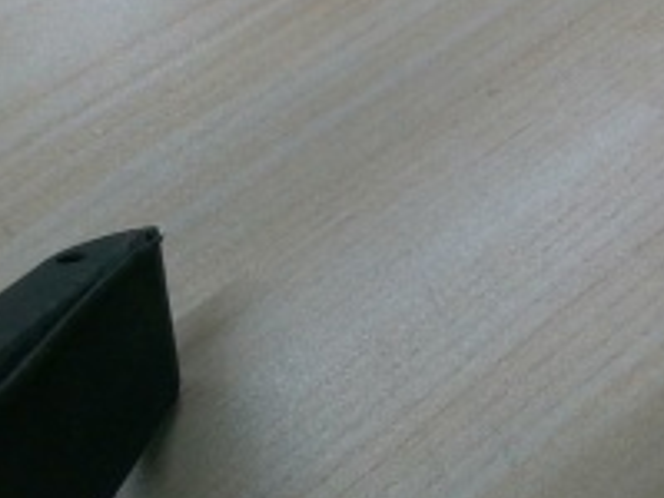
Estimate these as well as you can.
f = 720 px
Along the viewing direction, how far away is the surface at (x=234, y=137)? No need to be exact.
I'd estimate 12 cm.
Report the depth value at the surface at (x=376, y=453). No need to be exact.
Approximately 10 cm.
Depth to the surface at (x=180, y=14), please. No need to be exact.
13 cm or so.
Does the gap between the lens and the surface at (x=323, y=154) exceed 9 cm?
yep
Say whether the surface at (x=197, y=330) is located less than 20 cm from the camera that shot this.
yep
